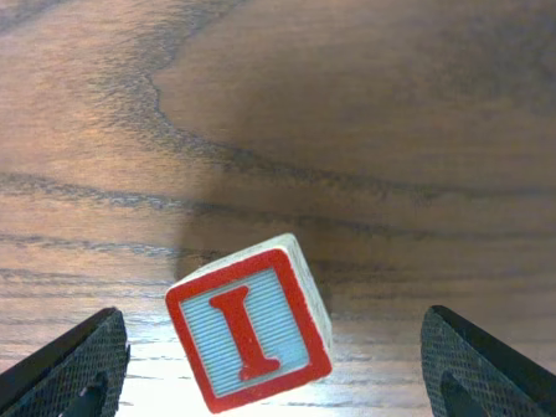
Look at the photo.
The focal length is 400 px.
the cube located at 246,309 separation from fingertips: 0.019 m
